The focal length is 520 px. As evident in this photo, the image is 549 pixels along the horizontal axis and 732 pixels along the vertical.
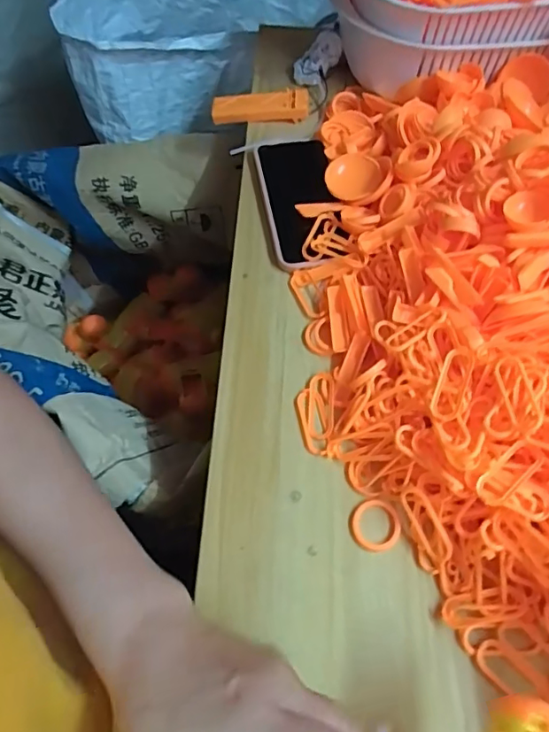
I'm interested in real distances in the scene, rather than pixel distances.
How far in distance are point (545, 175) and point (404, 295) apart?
14.4 cm

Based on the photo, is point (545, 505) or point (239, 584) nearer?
point (545, 505)

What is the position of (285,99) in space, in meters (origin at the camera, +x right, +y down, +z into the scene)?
(0.014, -0.296, 0.544)

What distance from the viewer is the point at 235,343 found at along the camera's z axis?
1.495 ft

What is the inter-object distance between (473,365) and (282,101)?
372 millimetres

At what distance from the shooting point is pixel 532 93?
511mm

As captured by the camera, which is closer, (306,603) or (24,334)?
(306,603)

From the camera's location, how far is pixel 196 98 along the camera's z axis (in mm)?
779

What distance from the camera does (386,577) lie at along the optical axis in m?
0.372

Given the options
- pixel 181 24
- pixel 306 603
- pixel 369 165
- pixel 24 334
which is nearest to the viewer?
pixel 306 603

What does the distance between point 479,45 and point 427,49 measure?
0.055 m

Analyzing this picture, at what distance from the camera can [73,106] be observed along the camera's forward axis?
1111mm

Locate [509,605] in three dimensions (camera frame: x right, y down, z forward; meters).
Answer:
(0.156, 0.155, 0.342)

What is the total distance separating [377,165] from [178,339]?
21.36 inches

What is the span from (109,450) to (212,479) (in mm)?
126

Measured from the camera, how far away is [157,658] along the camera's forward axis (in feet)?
0.906

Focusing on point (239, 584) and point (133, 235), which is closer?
point (239, 584)

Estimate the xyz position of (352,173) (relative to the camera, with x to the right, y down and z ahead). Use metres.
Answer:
(0.079, -0.192, 0.489)

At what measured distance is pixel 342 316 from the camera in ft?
1.468

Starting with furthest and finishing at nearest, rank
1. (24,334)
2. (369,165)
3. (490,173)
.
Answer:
(24,334), (369,165), (490,173)

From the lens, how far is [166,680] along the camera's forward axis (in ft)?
0.880

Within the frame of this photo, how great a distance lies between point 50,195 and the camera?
2.209 feet

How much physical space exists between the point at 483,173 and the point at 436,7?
174 millimetres
